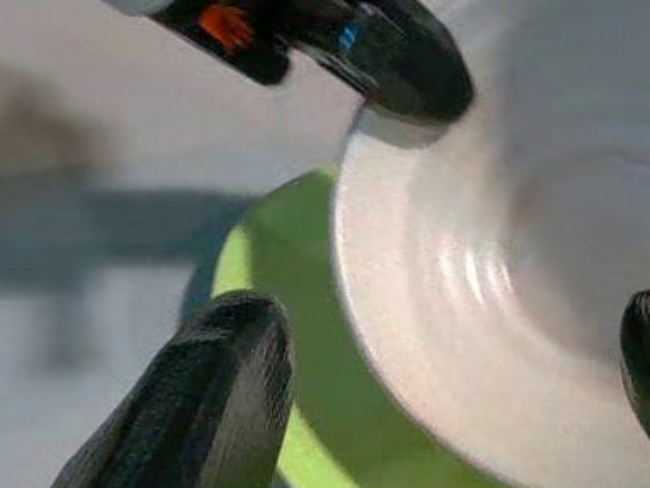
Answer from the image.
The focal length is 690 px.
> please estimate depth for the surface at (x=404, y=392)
approx. 6.7 in
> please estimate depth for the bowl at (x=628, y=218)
approx. 8.1 in
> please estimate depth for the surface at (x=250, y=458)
approx. 3.1 in
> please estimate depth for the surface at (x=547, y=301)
approx. 8.0 in
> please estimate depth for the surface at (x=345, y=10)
approx. 6.4 in
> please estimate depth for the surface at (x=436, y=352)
approx. 7.3 in
